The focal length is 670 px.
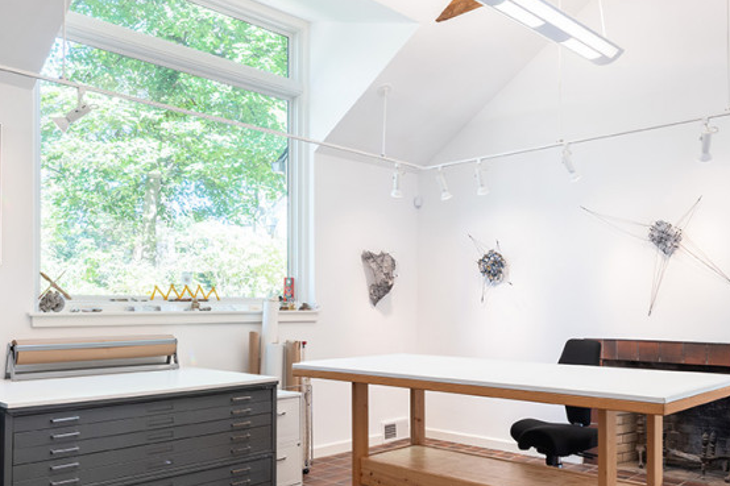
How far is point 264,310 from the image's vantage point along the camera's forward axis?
16.5 ft

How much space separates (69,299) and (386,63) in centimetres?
275

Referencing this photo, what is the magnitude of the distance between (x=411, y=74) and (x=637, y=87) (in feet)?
5.62

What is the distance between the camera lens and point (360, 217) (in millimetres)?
5905

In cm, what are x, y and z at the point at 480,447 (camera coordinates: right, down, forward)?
(103, 181, 570)

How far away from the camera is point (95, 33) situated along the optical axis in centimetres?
460

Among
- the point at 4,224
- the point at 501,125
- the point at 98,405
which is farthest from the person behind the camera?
the point at 501,125

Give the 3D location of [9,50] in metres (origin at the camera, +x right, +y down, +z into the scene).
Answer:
(-1.88, -1.01, 3.88)

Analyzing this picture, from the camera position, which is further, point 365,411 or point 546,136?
point 546,136

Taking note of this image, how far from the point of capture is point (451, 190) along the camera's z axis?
244 inches

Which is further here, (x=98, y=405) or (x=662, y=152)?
(x=662, y=152)

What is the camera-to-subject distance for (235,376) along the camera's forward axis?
3.96m

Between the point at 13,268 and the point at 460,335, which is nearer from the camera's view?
the point at 13,268

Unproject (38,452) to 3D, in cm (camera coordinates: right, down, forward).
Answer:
(-143, 93, 303)

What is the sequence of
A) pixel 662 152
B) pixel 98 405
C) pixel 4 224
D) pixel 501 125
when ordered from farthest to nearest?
1. pixel 501 125
2. pixel 662 152
3. pixel 4 224
4. pixel 98 405

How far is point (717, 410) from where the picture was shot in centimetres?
474

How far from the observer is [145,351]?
4134 mm

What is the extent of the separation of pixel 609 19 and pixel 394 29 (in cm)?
170

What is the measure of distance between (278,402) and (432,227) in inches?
104

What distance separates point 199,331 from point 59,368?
108cm

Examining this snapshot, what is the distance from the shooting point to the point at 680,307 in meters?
4.58

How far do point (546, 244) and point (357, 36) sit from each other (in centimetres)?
224

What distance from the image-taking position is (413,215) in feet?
20.8
